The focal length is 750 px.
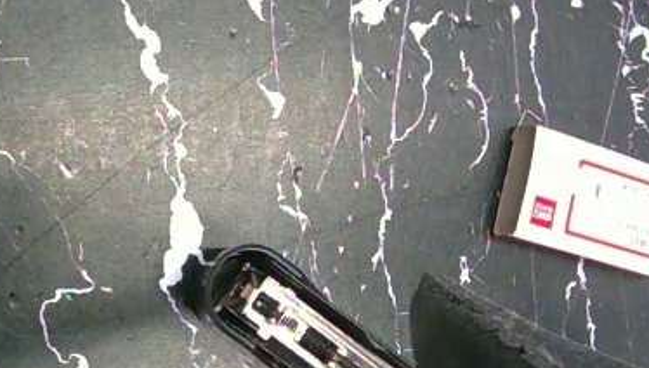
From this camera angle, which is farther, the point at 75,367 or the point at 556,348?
the point at 75,367

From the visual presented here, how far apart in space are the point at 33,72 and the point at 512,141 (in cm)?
16.5

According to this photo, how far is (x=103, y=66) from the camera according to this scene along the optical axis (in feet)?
0.715

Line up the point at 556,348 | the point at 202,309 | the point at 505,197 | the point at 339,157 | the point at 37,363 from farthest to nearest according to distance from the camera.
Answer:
the point at 505,197 → the point at 339,157 → the point at 202,309 → the point at 37,363 → the point at 556,348

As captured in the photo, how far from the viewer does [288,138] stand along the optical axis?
0.243m

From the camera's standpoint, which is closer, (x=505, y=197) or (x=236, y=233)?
(x=236, y=233)

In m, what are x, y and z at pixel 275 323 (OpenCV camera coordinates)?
(-0.014, 0.039, 0.212)

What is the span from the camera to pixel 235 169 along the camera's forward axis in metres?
0.235

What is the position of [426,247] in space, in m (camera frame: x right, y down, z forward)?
(0.033, 0.021, 0.263)

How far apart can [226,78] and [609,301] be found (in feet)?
0.542

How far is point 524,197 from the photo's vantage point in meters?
0.266

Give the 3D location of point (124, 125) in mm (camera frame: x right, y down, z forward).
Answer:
(-60, -18, 220)

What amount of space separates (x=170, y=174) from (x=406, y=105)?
0.278 feet

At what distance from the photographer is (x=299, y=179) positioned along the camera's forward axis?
0.244 metres

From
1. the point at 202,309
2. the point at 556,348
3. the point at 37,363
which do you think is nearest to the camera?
the point at 556,348

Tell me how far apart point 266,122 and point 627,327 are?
0.523 feet

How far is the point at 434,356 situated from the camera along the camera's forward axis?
0.453 ft

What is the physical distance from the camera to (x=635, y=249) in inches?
11.25

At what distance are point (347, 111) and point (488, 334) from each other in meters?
0.145

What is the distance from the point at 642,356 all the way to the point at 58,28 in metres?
0.241

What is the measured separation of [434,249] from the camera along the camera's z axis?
26.4cm

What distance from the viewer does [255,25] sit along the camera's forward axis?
23.9cm

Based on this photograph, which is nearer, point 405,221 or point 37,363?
point 37,363
